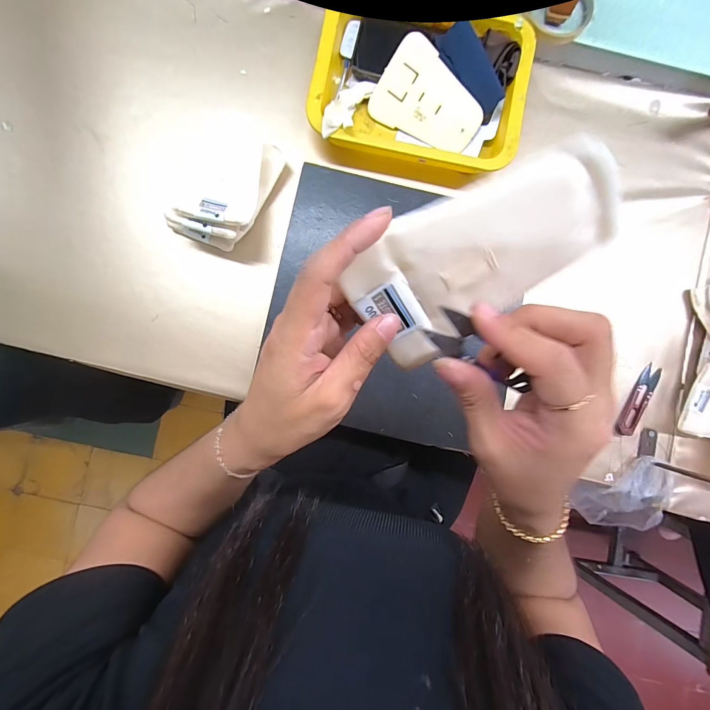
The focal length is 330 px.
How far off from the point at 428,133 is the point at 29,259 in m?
0.530

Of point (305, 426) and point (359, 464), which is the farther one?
point (359, 464)

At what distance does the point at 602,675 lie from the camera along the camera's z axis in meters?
0.220

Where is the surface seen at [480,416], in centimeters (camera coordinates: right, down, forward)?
(6.4, 3.2, 17.1)

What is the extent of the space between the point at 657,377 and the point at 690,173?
0.281 m

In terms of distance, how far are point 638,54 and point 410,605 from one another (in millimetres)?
667

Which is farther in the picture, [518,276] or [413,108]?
[413,108]

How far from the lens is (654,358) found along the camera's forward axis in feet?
1.430

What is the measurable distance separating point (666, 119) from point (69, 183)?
2.564 ft

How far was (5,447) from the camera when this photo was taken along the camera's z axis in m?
1.069

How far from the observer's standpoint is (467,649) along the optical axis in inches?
7.36

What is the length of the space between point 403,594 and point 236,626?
0.102m

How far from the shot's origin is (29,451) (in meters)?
1.092

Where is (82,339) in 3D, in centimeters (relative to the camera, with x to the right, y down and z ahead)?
(-35.3, -2.0, 43.0)

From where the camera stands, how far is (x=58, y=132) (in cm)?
42.7

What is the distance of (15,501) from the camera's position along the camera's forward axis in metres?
1.106

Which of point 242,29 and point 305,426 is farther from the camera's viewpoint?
point 242,29

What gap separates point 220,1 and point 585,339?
0.597 meters

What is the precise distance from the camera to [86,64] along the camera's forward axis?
42.6 centimetres

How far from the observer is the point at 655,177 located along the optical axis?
450 millimetres

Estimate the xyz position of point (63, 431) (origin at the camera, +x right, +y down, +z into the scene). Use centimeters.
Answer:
(-93.4, 24.6, 106.4)
